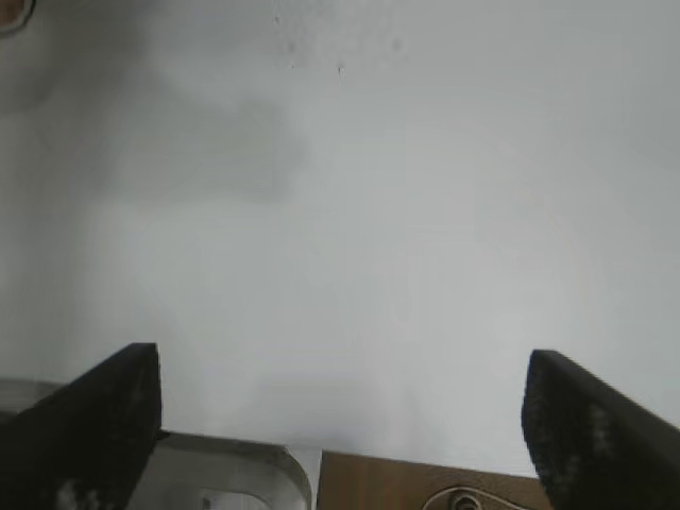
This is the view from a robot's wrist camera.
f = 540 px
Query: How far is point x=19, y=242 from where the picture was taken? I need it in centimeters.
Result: In this image, the depth of point x=19, y=242 is roughly 32.7 cm.
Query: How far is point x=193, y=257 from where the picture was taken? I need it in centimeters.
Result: In this image, the depth of point x=193, y=257 is roughly 32.3 cm.
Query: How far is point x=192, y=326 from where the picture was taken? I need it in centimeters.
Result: In this image, the depth of point x=192, y=326 is roughly 31.9 cm.
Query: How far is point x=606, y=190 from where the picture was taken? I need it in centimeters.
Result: In this image, the depth of point x=606, y=190 is roughly 32.9 cm.
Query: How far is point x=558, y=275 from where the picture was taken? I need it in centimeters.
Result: In this image, the depth of point x=558, y=275 is roughly 32.3 cm.
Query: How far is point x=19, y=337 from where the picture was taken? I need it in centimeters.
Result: In this image, the depth of point x=19, y=337 is roughly 31.9 cm.
